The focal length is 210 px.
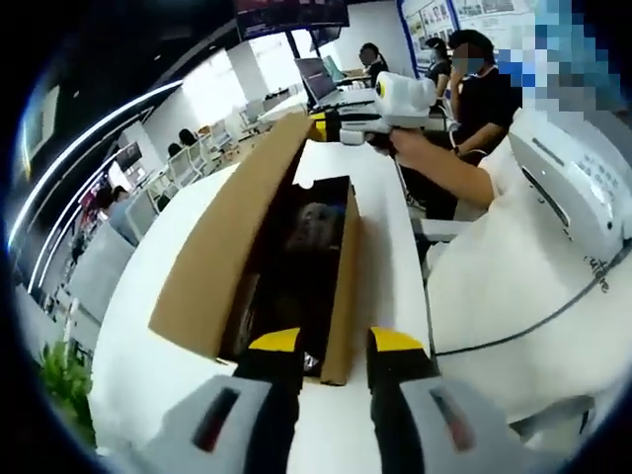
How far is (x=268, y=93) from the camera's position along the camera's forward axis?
12.367ft

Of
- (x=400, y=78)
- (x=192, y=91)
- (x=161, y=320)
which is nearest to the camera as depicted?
(x=161, y=320)

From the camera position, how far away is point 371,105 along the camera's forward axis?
0.890 ft

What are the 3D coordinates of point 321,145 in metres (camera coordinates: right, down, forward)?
(-0.036, -0.340, 0.700)

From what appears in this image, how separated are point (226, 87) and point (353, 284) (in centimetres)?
536.9

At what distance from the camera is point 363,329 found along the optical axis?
25.0 centimetres

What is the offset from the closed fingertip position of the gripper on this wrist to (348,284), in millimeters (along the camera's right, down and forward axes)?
(23, 4, 123)

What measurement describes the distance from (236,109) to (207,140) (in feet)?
3.774

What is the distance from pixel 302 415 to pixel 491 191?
47.3 centimetres

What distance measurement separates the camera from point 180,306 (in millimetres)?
97

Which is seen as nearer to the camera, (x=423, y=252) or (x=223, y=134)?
(x=423, y=252)

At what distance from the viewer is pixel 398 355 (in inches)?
3.15

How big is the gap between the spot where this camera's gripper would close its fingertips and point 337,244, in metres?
0.156

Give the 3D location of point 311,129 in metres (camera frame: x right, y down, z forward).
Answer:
(-0.027, -0.148, 0.252)

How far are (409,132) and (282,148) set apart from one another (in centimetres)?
18.1

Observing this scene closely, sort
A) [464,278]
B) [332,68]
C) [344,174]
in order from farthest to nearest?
[332,68]
[344,174]
[464,278]

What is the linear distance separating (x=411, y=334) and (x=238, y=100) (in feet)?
17.613

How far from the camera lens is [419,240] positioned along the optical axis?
43.7cm

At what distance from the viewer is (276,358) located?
0.267ft

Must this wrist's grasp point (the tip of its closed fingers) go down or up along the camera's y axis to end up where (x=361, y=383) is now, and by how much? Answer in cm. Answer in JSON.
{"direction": "down", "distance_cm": 12.0}

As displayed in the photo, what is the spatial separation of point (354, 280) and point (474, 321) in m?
0.172

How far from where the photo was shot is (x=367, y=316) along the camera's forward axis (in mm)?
261

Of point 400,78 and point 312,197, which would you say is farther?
point 312,197

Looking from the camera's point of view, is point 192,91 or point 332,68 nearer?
point 332,68

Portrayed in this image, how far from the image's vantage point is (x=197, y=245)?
121 mm

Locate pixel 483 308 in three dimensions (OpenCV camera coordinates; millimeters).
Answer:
(177, 80, 186)

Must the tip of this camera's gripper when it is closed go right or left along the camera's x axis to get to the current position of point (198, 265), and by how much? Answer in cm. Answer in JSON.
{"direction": "left", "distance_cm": 8.4}
